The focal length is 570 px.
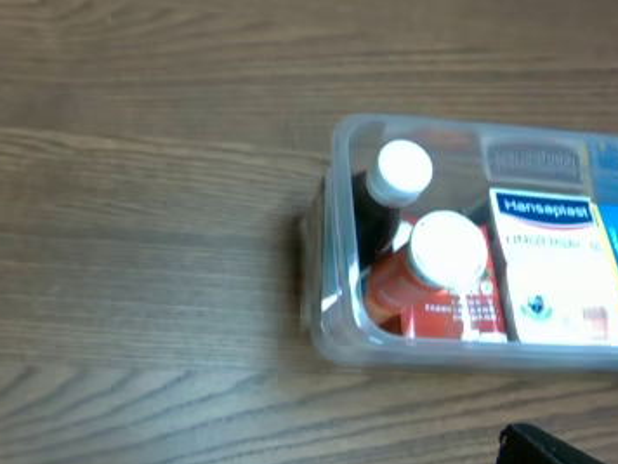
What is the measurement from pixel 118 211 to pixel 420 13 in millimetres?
321

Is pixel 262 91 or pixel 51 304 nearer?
pixel 51 304

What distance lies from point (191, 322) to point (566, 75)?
401 millimetres

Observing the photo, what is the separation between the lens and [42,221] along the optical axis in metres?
0.34

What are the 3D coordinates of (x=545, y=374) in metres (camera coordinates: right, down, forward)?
(0.160, 0.098, 0.411)

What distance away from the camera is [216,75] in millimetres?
426

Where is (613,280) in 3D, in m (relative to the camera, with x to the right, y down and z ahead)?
(0.199, 0.033, 0.404)

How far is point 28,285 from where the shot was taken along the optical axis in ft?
1.07

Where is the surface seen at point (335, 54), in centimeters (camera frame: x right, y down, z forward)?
(2.0, -14.3, 46.8)

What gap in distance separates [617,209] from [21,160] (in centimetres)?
41.8

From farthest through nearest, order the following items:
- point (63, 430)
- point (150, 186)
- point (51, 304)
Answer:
1. point (150, 186)
2. point (51, 304)
3. point (63, 430)

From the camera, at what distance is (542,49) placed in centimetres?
53.9

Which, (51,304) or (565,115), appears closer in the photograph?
(51,304)

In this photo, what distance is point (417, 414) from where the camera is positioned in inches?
14.60

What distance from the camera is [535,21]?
0.55m

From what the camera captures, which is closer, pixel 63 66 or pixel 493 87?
pixel 63 66

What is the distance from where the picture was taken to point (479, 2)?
1.773 ft

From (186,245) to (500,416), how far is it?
235 mm

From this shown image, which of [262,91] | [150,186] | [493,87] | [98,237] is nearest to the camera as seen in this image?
[98,237]

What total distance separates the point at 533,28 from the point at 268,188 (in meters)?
0.31

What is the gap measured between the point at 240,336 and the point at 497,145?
7.61 inches

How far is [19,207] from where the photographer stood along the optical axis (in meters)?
0.34

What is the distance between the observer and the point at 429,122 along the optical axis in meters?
0.34
